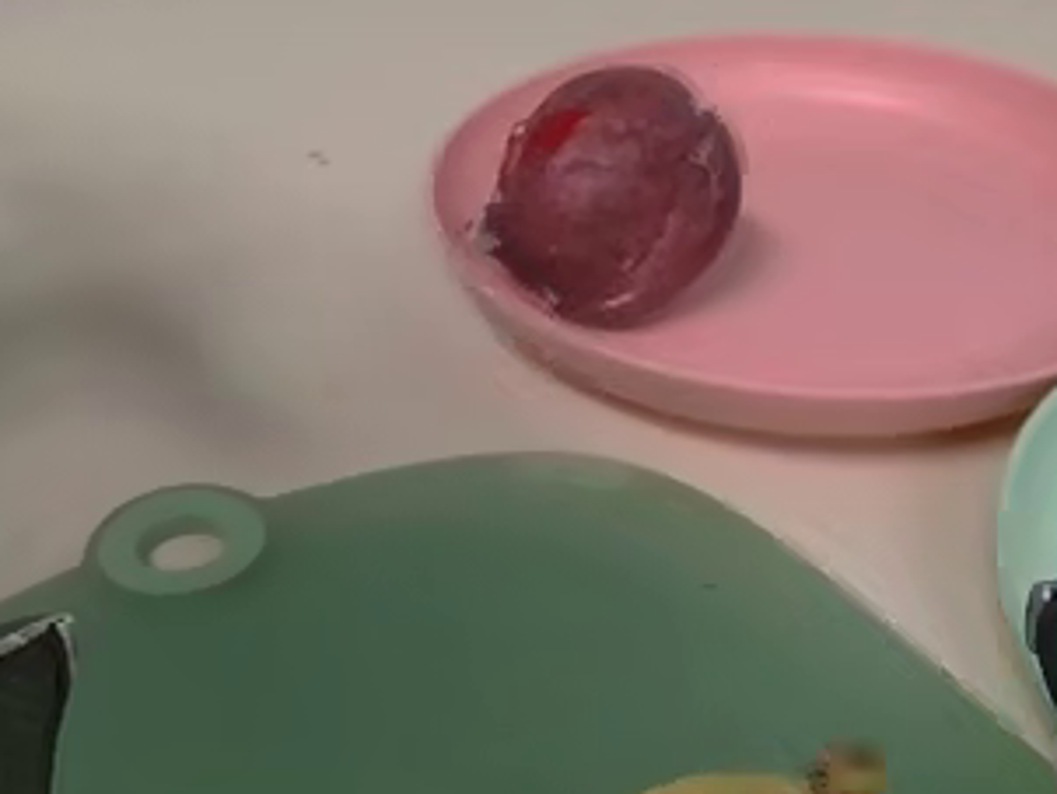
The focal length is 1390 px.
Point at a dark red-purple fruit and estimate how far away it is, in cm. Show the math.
Location: (614, 215)
Edge pixels: (525, 286), (703, 108)
Span in pixels = √((703 - 525)² + (286 - 108)²) = 252 px
Physical span ≈ 6.0 cm
Distance from the camera = focal length × physical span / span in pixels = 1390 × 6.0 / 252 = 33.1 cm
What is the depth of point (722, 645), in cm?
25.7
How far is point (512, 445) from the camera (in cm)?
31.1
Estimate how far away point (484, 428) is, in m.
0.316
